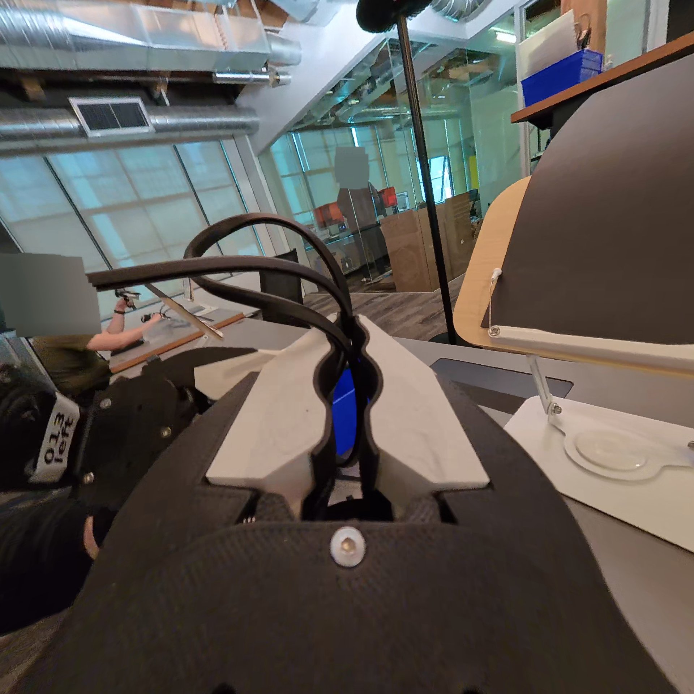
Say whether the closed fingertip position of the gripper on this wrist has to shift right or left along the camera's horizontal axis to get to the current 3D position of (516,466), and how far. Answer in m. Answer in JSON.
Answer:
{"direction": "right", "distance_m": 0.038}

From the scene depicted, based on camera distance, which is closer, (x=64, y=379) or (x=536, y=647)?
(x=536, y=647)

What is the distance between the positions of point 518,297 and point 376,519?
315 millimetres

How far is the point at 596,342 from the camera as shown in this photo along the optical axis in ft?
0.848

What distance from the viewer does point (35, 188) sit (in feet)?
11.653

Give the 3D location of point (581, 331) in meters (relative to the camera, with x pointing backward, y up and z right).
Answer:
(-0.281, 0.015, 0.226)

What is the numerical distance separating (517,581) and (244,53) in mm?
4158

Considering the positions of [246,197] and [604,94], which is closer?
[604,94]

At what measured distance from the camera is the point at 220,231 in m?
0.106

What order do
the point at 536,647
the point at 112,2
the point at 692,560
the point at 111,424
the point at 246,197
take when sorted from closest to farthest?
the point at 536,647 < the point at 111,424 < the point at 692,560 < the point at 112,2 < the point at 246,197

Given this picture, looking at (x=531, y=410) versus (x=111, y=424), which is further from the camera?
(x=531, y=410)

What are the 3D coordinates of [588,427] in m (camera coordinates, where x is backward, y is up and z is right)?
(-0.383, -0.106, 0.318)

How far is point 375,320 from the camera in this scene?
3.182 m

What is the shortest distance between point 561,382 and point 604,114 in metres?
0.378

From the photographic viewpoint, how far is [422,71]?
3628 mm

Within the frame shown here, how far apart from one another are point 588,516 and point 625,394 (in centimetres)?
22.7

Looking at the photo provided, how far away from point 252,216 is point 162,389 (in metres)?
0.122

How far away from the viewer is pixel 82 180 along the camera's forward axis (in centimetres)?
379.1

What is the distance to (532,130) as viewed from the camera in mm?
3246

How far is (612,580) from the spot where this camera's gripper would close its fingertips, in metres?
0.327

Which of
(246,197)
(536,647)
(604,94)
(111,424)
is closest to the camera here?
(536,647)

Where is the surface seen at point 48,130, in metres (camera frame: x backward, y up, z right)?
(-3.037, 2.260, -3.112)

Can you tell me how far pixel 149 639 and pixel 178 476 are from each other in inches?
1.13

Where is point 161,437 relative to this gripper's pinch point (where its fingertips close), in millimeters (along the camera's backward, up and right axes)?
(-12, -66, -106)

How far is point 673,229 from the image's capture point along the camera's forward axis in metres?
0.260

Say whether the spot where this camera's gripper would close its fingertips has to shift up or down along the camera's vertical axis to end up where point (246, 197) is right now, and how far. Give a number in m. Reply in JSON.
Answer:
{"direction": "up", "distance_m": 2.528}

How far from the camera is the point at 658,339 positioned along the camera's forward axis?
9.42 inches
